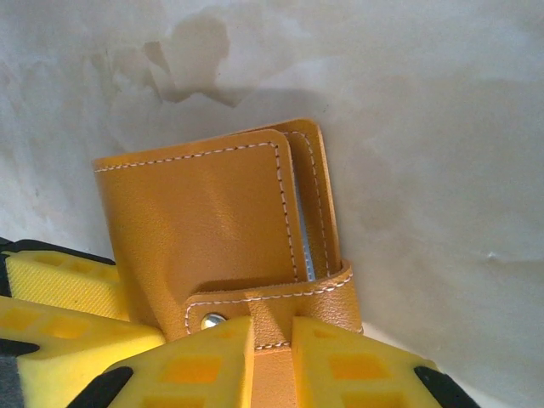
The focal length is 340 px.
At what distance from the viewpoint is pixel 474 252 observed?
0.253 feet

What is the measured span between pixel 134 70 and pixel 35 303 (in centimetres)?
8.7

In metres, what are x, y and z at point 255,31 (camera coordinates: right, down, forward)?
(-0.005, -0.050, 0.094)

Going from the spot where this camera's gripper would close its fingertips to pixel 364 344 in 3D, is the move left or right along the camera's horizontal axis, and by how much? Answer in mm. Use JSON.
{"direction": "right", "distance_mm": 20}

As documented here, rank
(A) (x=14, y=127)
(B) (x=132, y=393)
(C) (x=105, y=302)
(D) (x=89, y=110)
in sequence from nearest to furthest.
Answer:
(B) (x=132, y=393)
(C) (x=105, y=302)
(D) (x=89, y=110)
(A) (x=14, y=127)

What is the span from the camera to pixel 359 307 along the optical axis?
98 mm

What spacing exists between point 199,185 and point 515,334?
0.279 feet

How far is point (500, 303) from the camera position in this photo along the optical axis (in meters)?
0.077

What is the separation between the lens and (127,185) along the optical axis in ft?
0.316

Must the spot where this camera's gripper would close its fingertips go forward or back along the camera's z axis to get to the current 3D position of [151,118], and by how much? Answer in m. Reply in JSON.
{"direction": "forward", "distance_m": 0.035}

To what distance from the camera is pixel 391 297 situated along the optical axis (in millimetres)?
92

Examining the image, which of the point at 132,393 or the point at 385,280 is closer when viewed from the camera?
the point at 132,393

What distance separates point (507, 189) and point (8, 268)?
15.6 centimetres

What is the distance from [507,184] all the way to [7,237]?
319mm

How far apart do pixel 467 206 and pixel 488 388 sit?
48mm

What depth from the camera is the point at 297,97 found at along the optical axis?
9.2 centimetres

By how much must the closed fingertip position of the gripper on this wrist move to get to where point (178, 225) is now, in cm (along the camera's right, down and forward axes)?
(-2.7, -3.0, 0.1)

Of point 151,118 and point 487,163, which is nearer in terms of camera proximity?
point 487,163

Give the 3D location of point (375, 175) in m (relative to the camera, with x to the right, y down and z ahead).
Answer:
(0.026, -0.008, 0.086)

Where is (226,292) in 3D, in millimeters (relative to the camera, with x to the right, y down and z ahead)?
(-12, 23, 91)

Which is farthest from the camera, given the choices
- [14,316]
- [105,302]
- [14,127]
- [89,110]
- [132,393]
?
[14,127]

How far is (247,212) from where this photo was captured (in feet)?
0.289

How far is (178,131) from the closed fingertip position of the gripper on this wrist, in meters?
0.077

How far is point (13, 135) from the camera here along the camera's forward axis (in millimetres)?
203

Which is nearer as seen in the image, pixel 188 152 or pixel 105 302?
pixel 188 152

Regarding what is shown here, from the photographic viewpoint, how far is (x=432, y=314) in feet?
0.284

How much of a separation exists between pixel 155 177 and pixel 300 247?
4.5 cm
